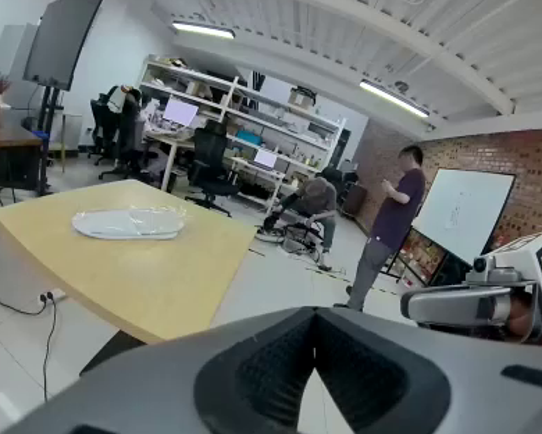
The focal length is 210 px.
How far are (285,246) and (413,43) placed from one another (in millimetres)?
2770

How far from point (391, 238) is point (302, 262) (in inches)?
46.13

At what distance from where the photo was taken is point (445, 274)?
163.4cm

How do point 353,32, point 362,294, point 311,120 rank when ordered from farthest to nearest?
point 311,120
point 353,32
point 362,294

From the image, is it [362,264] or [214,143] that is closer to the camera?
[362,264]

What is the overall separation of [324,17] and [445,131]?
2760 millimetres

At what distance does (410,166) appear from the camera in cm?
144.1

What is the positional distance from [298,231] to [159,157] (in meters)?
2.247

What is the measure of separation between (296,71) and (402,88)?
2.034 m

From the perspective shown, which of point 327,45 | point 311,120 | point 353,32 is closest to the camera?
point 353,32

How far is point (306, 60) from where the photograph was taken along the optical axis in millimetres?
3052

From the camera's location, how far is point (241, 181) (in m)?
3.702

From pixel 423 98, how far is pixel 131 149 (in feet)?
14.582

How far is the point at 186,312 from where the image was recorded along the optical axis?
37.0 centimetres

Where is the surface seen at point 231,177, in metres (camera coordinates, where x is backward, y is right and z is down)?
(-2.830, -0.540, -0.530)

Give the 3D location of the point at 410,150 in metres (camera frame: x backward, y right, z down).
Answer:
(-1.444, 1.141, -0.552)

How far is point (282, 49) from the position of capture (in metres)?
3.057

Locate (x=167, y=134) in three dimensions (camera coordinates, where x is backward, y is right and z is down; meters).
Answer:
(-2.652, -1.418, -1.082)

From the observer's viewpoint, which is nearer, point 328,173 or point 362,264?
point 362,264

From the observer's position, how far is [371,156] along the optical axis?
16.552ft

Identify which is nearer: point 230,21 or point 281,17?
point 281,17

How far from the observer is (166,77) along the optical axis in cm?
375.2

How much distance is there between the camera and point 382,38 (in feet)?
6.079
